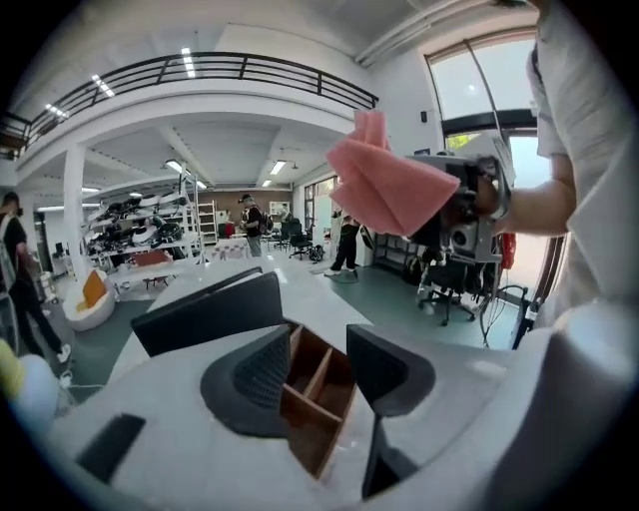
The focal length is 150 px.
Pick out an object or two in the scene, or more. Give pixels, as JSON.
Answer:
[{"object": "wooden box", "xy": [307, 419]}]

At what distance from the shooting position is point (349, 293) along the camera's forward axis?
1983 millimetres

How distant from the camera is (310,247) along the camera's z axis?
468.2 centimetres

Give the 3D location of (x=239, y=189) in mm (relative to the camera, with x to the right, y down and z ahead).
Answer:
(-3190, -2449, 5299)

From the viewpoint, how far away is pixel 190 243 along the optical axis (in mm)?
1596

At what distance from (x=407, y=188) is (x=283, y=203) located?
6.473 metres

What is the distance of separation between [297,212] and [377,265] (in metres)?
4.184

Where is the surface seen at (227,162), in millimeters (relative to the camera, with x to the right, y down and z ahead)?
(-2652, -2546, 3544)

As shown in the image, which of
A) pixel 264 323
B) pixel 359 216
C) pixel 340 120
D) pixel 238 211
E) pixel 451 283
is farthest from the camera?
pixel 238 211

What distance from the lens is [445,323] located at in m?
1.180

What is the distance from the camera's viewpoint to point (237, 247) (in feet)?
8.880

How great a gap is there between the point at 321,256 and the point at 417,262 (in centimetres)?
262.2

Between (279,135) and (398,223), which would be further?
(279,135)

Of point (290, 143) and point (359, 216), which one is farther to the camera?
point (290, 143)

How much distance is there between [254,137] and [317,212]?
135.97 inches

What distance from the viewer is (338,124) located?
2.063 metres

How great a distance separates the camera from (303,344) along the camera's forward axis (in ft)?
0.784

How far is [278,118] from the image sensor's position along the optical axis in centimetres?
167.7
